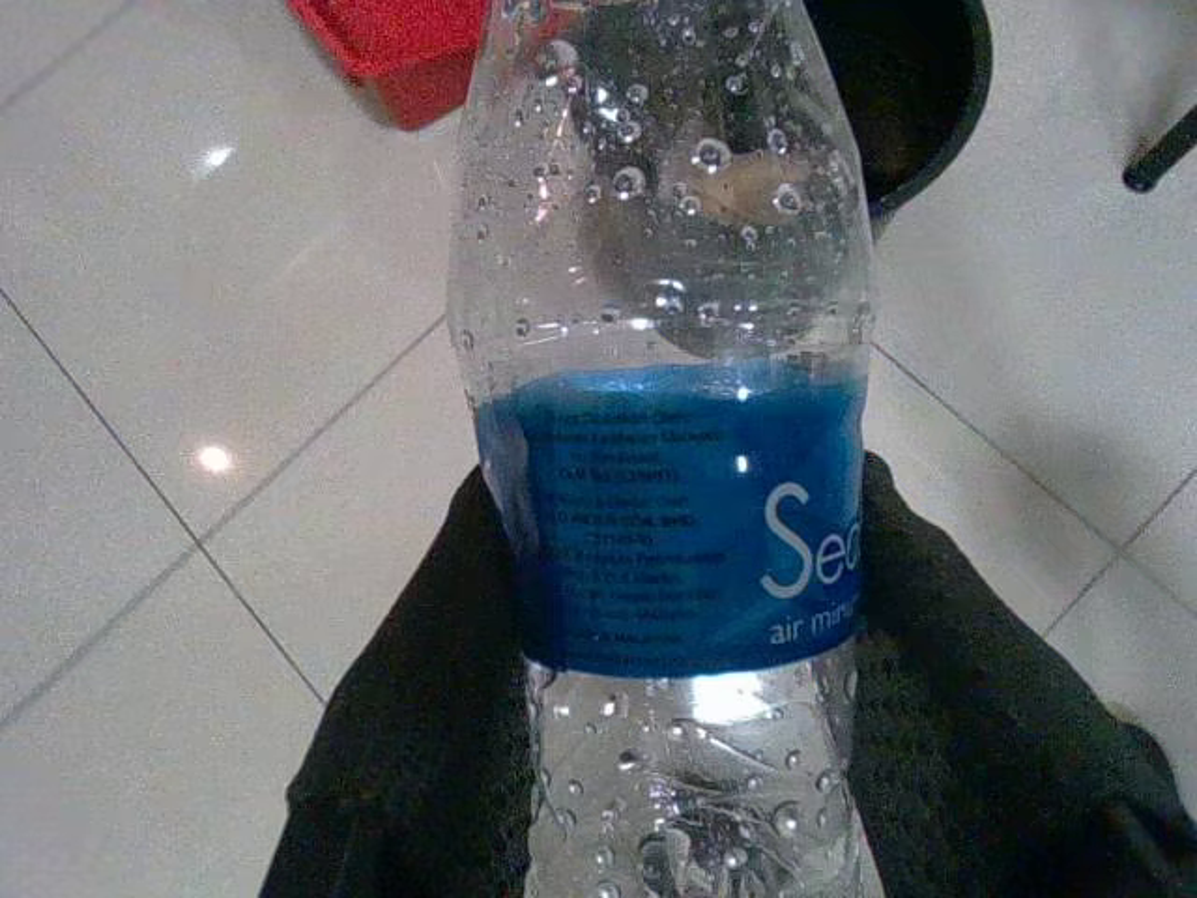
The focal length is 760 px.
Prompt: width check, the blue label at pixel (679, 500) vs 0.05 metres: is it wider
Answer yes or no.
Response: no

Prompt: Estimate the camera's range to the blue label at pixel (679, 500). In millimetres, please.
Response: Maybe 68 millimetres.

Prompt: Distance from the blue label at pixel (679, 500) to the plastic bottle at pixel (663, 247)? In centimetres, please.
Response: About 2.6 centimetres apart.

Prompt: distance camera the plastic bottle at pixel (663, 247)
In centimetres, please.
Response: About 7.6 centimetres from the camera.

